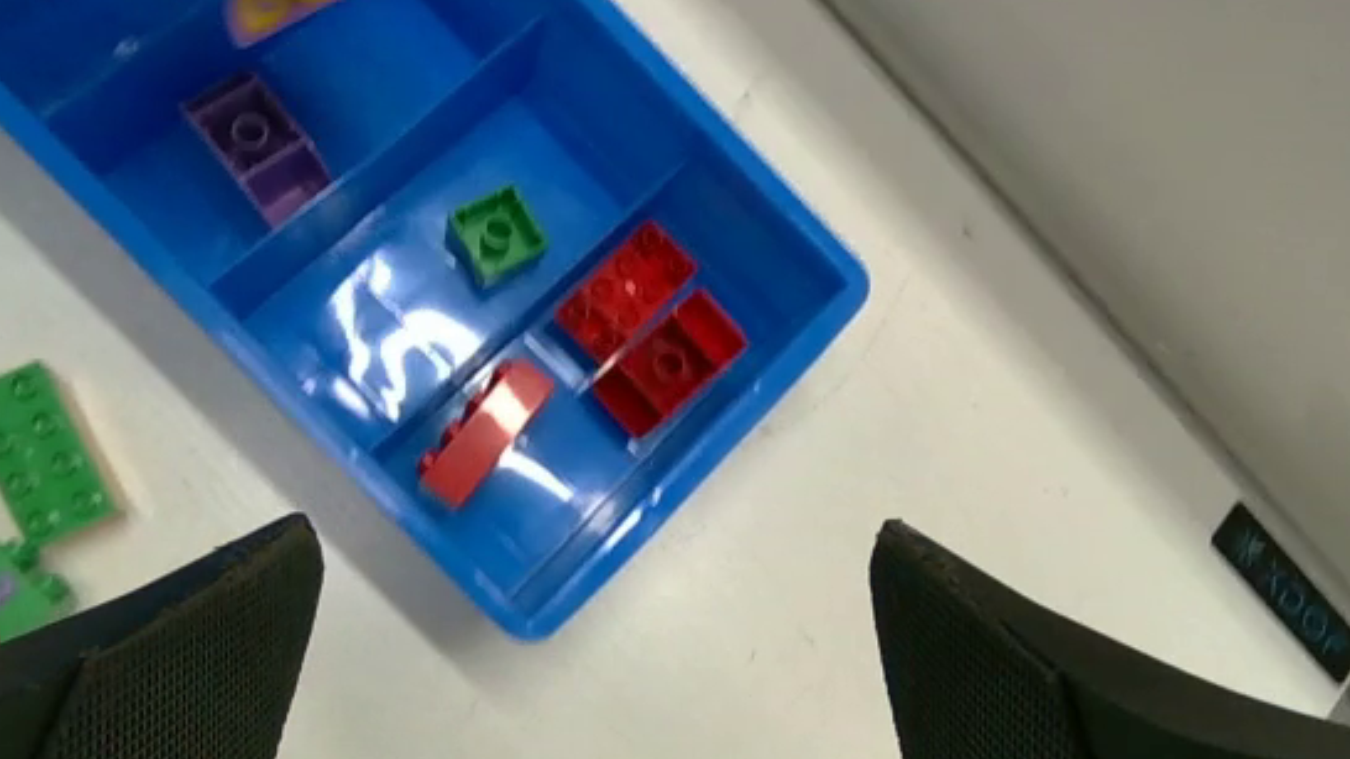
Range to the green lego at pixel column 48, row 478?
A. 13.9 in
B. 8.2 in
A

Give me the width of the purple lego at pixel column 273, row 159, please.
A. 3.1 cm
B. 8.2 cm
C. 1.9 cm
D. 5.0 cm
A

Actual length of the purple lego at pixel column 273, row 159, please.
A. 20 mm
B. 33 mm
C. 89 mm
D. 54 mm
D

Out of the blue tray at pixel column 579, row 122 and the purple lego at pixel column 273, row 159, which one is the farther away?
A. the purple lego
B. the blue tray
B

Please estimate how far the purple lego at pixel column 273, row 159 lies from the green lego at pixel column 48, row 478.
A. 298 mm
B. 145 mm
B

